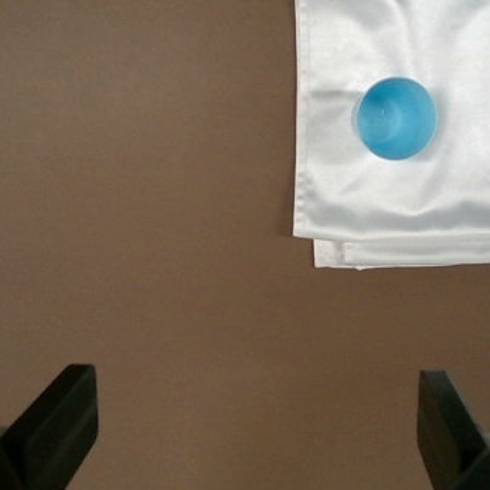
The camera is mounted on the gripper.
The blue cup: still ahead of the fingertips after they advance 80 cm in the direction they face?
No.
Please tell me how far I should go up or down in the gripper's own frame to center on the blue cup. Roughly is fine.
10 cm up.
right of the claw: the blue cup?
Yes.
